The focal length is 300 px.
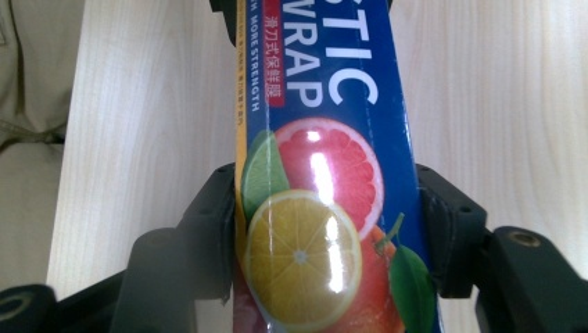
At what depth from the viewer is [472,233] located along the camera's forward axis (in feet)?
0.231

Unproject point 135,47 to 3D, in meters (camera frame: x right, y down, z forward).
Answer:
(-0.123, -0.092, 0.234)

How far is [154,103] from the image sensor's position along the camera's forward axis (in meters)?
0.228

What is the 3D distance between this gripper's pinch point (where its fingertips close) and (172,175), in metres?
0.146

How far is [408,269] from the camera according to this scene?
0.075 metres

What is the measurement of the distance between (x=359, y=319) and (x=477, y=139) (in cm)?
21.3

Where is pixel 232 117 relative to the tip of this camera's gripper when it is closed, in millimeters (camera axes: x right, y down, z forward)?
(-55, -44, 116)

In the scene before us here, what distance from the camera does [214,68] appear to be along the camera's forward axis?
23.3 cm

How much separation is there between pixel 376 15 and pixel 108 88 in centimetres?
21.7

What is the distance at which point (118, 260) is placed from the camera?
0.212 meters

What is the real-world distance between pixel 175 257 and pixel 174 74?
0.668 ft

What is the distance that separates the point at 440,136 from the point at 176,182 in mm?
202

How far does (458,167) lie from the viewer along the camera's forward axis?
22.9 cm

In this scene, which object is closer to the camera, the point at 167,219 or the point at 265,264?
the point at 265,264

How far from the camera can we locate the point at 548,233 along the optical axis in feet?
0.736

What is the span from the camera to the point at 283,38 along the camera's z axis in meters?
0.081

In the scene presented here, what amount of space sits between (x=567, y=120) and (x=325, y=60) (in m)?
0.259

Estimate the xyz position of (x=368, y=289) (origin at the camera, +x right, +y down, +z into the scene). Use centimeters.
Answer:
(1.8, 3.0, 7.2)

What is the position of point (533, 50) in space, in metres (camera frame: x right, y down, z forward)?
(0.195, -0.094, 0.244)

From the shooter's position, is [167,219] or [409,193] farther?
[167,219]

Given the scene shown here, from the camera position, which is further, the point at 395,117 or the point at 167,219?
the point at 167,219

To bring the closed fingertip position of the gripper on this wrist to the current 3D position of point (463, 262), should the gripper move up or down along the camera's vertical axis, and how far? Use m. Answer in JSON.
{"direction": "down", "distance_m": 0.017}

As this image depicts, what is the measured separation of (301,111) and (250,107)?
13 mm

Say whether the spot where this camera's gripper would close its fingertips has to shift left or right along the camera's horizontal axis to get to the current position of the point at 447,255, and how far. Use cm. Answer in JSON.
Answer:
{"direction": "right", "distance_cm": 2.8}

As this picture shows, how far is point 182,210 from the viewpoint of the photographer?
0.713 ft
